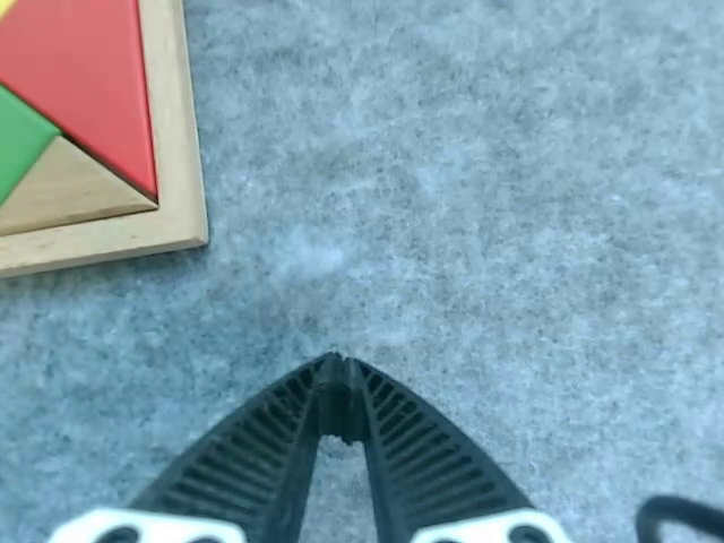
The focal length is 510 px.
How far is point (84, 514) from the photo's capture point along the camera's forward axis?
0.132 m

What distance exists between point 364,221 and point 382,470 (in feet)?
0.231

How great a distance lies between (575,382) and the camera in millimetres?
133

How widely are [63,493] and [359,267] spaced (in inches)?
3.82

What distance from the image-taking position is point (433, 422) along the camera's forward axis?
0.334ft

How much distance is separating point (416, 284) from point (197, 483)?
73 millimetres

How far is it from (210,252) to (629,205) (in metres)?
0.115

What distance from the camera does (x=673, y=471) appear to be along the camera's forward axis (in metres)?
0.128

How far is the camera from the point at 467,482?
88 mm

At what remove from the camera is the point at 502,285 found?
13.7 cm

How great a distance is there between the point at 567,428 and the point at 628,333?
0.030 m

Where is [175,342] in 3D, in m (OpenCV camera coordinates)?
(-0.053, 0.019, 0.137)

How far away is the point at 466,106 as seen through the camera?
0.144 metres

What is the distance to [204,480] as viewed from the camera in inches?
3.41

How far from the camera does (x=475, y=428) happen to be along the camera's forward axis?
132mm

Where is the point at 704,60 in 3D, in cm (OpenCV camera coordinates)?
(9.3, -6.0, 14.3)

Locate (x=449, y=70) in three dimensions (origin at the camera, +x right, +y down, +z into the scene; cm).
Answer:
(2.2, -5.7, 14.6)
